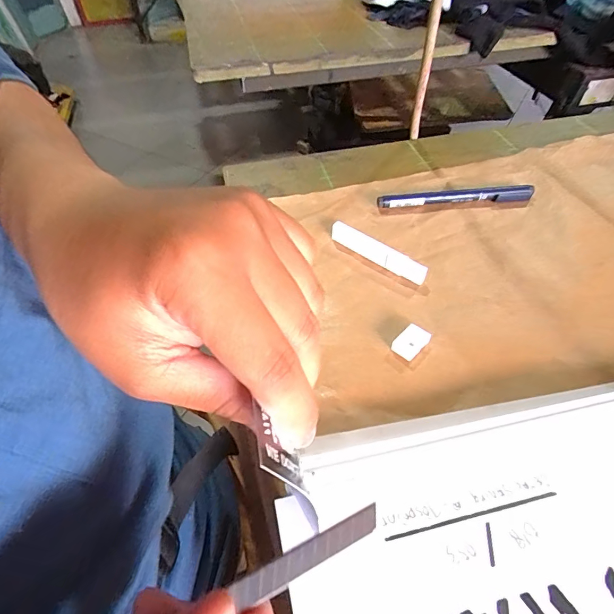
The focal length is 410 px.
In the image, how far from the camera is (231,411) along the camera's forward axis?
13.0 centimetres

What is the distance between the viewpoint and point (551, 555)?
0.590 feet

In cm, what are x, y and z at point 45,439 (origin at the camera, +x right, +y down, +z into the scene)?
(-10.1, 5.1, 15.8)

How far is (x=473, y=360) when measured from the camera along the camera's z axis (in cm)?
26.3

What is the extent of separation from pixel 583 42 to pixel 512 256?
67.7 centimetres

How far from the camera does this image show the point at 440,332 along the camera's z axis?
0.277 m

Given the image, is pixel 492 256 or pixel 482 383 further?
pixel 492 256

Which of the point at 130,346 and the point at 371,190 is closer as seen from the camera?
the point at 130,346

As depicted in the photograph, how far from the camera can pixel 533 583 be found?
0.173 m

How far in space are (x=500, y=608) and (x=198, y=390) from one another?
0.507 feet

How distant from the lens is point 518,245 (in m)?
0.335

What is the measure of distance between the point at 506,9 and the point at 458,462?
2.772 ft

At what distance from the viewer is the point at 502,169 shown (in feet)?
1.346

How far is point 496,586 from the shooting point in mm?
172

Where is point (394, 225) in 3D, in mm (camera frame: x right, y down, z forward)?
(76, -70, 352)

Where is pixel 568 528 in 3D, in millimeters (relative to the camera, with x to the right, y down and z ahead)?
(120, 102, 187)

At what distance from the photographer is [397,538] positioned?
0.600 feet

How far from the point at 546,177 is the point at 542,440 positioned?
292 millimetres

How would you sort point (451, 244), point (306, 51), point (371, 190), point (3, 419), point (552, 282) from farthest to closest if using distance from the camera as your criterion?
point (306, 51), point (371, 190), point (451, 244), point (552, 282), point (3, 419)

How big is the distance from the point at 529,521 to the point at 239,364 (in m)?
0.167

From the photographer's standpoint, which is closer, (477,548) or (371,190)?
(477,548)

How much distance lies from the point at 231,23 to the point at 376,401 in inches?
29.86

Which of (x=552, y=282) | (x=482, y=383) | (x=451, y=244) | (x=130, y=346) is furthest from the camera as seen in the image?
(x=451, y=244)
